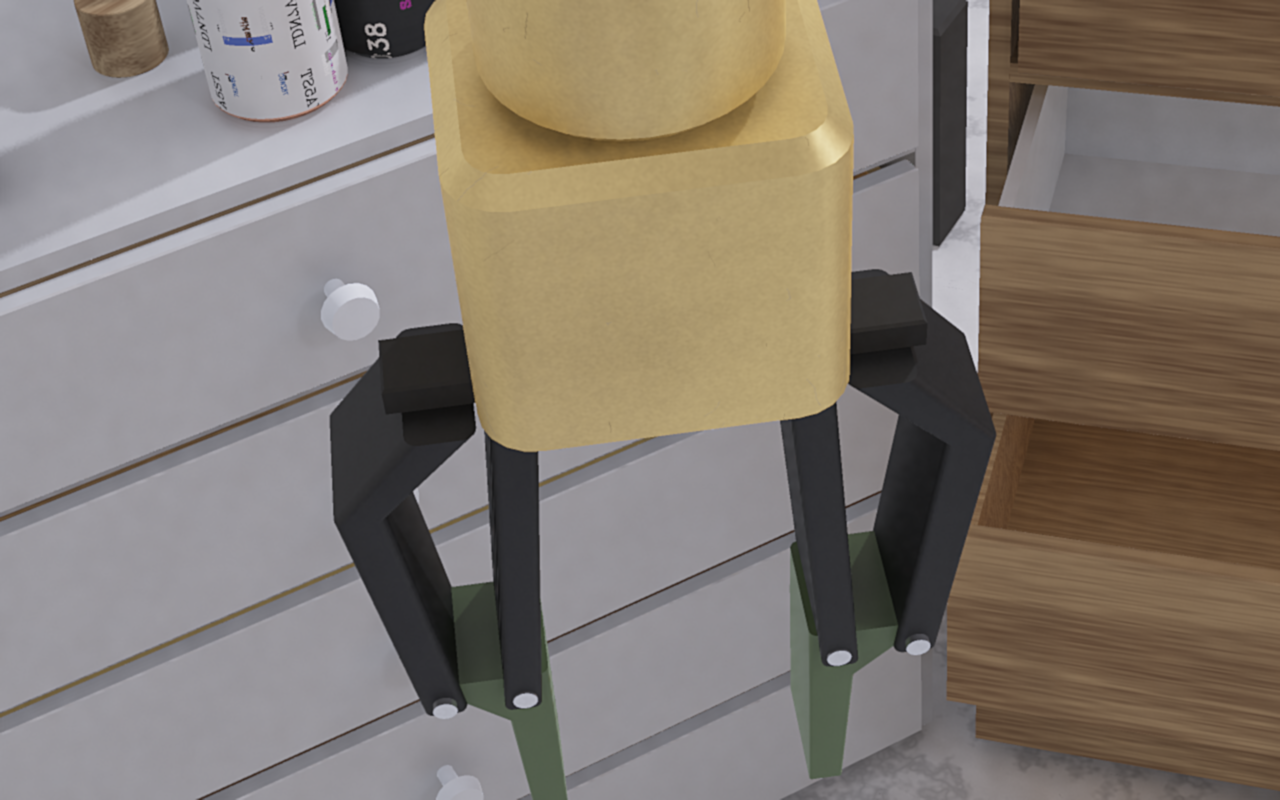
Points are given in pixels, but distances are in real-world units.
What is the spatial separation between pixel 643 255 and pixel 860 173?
940mm

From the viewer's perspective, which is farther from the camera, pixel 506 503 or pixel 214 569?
pixel 214 569

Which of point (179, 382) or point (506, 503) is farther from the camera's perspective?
point (179, 382)

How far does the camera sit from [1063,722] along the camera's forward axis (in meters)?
1.46

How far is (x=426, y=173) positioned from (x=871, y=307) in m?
0.70

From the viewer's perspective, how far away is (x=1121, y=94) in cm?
141.4

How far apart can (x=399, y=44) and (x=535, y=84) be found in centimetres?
78.1

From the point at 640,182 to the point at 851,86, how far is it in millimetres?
850

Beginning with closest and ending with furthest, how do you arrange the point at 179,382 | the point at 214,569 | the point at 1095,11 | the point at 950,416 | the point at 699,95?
1. the point at 699,95
2. the point at 950,416
3. the point at 179,382
4. the point at 214,569
5. the point at 1095,11

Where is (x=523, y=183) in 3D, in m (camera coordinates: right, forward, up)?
(-0.016, 0.310, 0.030)

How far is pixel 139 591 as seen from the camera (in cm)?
110.7

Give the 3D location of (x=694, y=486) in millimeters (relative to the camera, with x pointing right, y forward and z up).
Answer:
(31, 1261, -49)

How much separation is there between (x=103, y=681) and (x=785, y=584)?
42.1 cm

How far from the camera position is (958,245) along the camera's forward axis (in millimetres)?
1921

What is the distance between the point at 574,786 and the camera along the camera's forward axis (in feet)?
4.49

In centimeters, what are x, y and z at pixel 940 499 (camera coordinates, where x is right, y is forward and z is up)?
(5.2, 38.9, -1.7)

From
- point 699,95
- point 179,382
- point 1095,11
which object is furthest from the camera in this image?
point 1095,11

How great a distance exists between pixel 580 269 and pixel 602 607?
3.191ft

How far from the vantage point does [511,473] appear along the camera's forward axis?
0.37 metres

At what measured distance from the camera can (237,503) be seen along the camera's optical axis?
3.626 feet

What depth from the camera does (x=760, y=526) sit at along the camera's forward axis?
4.293ft

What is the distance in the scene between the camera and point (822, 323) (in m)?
0.34
